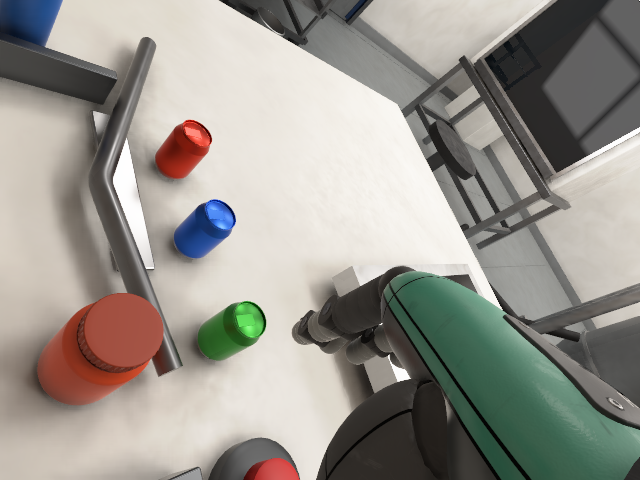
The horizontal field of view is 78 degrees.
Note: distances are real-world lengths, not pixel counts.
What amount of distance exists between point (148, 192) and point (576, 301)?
6.61 m

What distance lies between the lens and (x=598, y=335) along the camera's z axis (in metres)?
2.82

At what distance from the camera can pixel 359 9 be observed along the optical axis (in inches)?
172.91

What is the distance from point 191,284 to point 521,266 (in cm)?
505.9

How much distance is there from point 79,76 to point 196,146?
16.7cm

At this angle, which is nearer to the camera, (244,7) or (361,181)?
(361,181)

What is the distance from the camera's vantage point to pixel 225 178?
0.67m

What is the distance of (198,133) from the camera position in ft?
1.80

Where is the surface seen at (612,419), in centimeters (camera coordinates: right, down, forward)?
(5.3, 3.3, 7.2)

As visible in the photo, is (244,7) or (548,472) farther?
(244,7)

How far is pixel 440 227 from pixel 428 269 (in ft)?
1.42

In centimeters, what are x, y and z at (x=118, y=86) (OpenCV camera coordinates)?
(-30.6, -23.3, 60.2)

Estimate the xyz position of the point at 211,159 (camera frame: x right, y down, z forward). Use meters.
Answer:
(-0.183, -0.136, 0.670)

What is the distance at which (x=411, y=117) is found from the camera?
4597mm

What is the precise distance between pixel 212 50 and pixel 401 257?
0.63 m

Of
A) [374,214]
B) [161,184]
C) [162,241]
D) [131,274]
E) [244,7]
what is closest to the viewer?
[131,274]

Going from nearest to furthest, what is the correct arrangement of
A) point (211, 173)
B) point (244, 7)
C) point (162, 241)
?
1. point (162, 241)
2. point (211, 173)
3. point (244, 7)

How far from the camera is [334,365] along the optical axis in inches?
25.17

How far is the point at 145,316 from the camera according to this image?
347 mm

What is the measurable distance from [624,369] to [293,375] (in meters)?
2.90

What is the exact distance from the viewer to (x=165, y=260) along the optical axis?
515 millimetres

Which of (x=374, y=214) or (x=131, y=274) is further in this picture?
(x=374, y=214)

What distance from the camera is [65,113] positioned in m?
0.52
